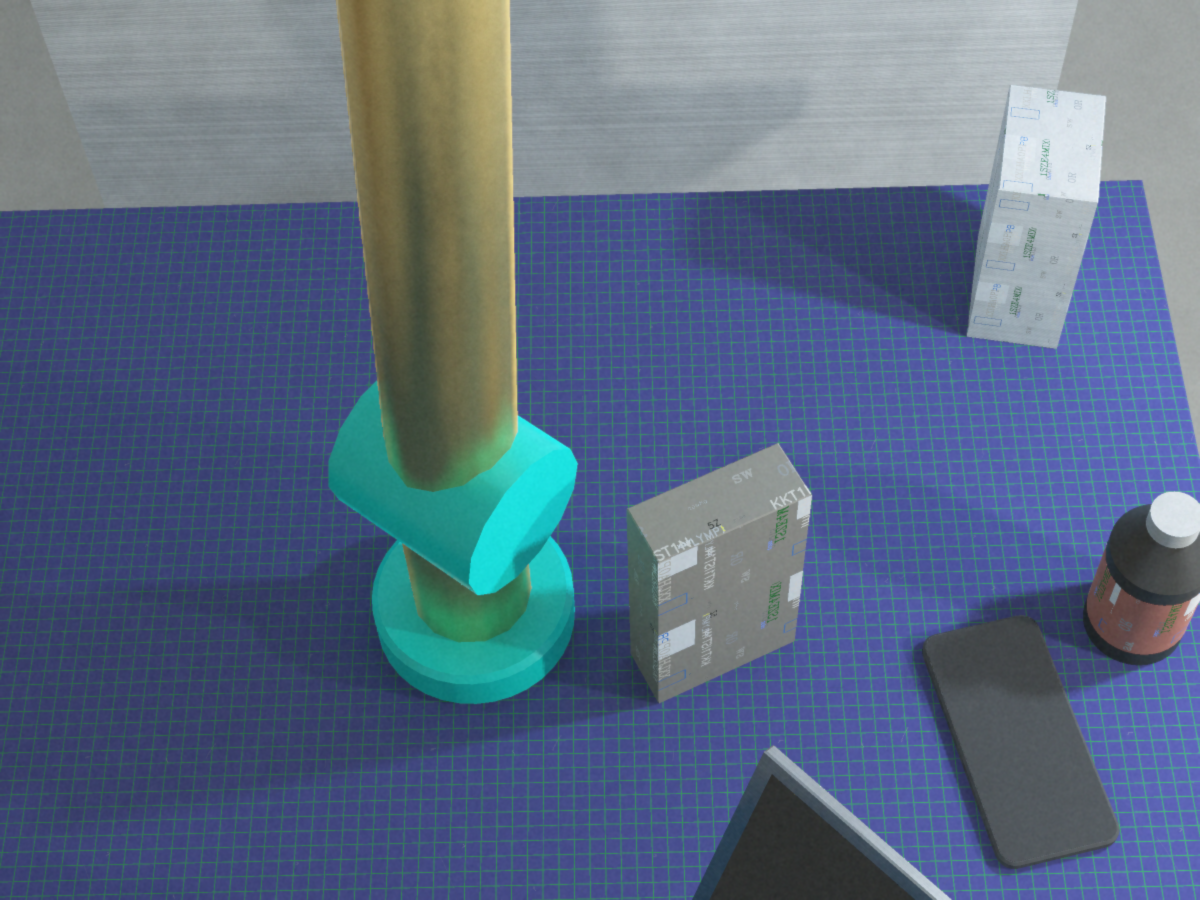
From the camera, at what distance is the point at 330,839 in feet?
3.929

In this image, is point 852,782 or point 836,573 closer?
point 852,782

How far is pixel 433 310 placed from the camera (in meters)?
0.963

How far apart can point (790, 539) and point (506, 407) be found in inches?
7.66

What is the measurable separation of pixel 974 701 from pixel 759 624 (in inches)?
5.51

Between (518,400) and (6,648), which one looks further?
(518,400)

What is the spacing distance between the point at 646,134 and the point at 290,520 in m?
0.651

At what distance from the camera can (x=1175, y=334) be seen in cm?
229.7

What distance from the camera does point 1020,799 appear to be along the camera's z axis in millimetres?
1191

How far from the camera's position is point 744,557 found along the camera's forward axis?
1.135 m

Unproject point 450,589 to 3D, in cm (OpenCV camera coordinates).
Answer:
(-8.7, 8.1, 117.1)

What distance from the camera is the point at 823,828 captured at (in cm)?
99.3

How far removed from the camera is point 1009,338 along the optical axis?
1.375 m

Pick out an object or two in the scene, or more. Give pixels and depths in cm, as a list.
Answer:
- bottle (1146, 581): 117.0 cm

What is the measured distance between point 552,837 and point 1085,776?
12.52 inches

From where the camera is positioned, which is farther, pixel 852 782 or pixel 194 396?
pixel 194 396

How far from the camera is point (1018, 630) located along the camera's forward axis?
1251 mm

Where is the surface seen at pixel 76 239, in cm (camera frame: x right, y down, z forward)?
(-37.6, -15.1, 145.0)
